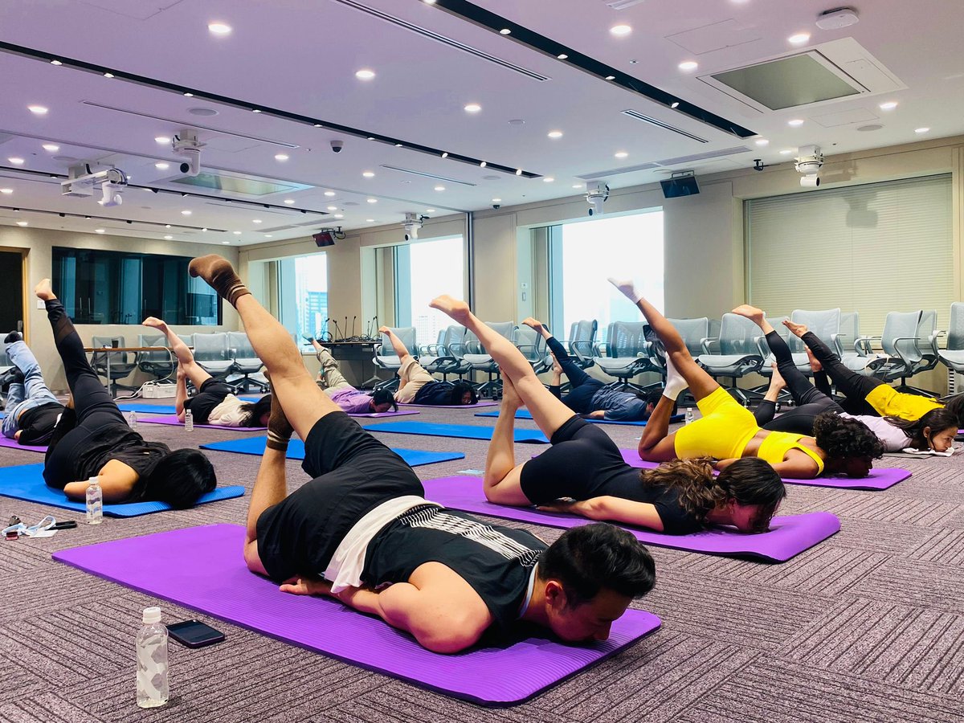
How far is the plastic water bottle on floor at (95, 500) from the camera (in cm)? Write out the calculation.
Opposite edges: (93, 476), (94, 524)
Actual size ≈ 19.4 cm
Size in the image = √((94 − 93)² + (524 − 476)²) = 48 px
Focal length ≈ 800 px
Depth = focal length × actual size ÷ size in the image = 800 × 19.4 ÷ 48 = 323.3 cm
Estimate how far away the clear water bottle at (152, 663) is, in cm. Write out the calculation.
Opposite edges: (153, 606), (152, 708)
Actual size ≈ 20.3 cm
Size in the image = √((153 − 152)² + (708 − 606)²) = 102 px
Depth = focal length × actual size ÷ size in the image = 800 × 20.3 ÷ 102 = 159.2 cm
